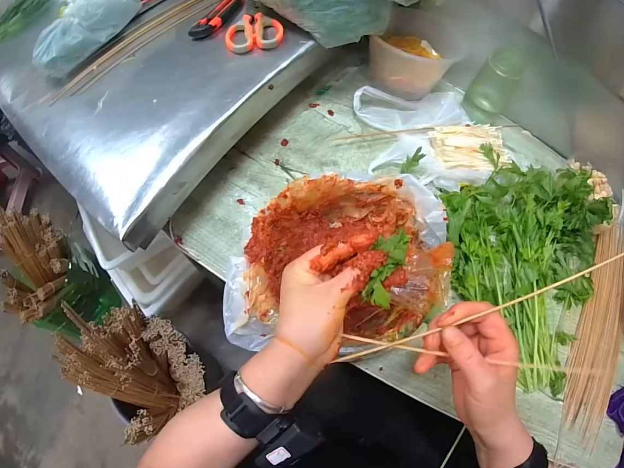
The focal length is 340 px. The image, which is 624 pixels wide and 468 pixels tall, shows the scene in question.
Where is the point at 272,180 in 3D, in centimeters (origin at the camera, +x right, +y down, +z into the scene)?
(-5.8, -7.7, 47.7)

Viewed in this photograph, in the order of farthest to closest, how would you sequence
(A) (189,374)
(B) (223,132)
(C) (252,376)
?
(A) (189,374) > (B) (223,132) > (C) (252,376)

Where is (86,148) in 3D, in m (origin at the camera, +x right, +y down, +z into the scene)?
(-0.294, -0.110, 0.353)

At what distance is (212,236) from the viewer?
1.445ft

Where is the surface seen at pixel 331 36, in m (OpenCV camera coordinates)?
(0.018, -0.283, 0.426)

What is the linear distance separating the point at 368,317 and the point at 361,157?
0.243m

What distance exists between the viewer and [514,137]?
0.551 m

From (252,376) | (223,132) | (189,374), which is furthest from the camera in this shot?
(189,374)

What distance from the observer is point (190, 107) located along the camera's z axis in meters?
0.380

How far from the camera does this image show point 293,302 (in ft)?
0.922

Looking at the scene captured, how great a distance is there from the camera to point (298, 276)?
11.29 inches

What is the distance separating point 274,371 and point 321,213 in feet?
0.716

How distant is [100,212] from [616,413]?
2.587 feet

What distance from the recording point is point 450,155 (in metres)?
0.462

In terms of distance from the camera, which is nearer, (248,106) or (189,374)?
(248,106)

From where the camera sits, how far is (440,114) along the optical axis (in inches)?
19.96

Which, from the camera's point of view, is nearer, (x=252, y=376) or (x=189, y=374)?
(x=252, y=376)

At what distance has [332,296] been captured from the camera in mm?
273

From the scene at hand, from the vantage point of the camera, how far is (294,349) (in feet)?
0.873

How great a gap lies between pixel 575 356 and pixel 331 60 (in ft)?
2.189

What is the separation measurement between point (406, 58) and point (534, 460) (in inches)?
21.99

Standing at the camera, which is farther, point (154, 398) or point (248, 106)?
point (154, 398)

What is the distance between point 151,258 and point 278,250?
1.819 ft
